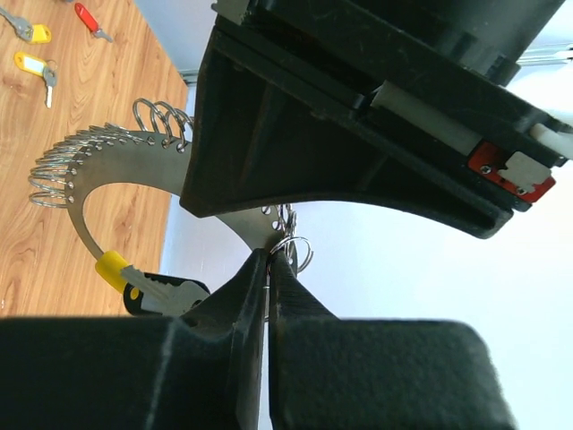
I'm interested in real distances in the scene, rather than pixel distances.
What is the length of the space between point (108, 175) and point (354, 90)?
0.133 meters

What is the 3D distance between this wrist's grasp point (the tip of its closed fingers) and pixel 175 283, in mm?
58

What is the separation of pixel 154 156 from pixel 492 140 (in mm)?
136

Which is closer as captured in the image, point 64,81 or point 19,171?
point 19,171

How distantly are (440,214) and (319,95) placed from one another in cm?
4.9

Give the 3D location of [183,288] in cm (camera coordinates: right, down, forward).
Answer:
(-5.0, 3.8, 17.4)

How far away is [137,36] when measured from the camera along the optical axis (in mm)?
690

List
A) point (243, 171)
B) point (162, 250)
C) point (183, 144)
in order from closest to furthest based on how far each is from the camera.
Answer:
1. point (243, 171)
2. point (183, 144)
3. point (162, 250)

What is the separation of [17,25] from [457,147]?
54.9 cm

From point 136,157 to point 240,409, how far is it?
131 mm

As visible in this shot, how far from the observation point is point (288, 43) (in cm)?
9.7

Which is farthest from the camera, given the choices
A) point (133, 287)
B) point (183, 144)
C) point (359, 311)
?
point (359, 311)

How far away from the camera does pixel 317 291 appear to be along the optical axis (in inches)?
29.11

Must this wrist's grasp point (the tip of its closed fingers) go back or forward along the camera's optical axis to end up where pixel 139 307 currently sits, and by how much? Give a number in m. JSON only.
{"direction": "forward", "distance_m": 0.035}

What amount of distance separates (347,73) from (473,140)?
0.120 ft

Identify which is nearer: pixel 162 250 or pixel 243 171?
pixel 243 171

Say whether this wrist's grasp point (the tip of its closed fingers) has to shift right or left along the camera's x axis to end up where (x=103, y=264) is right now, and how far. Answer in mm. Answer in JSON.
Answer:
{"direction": "left", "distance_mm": 92}

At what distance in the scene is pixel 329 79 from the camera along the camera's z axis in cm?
9.4

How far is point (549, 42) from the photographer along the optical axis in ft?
2.587

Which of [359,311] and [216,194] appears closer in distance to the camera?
[216,194]

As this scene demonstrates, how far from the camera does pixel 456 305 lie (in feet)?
2.270

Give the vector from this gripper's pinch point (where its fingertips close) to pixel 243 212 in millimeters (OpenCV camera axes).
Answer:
(-12, -20, 6)

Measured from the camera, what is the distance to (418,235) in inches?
29.36

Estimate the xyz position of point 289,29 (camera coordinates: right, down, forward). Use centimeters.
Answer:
(0.2, -4.9, 9.3)

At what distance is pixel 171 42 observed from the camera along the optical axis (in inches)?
32.88

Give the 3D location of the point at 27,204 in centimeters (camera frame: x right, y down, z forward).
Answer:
(-33.0, -1.0, 44.3)

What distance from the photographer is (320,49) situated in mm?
94
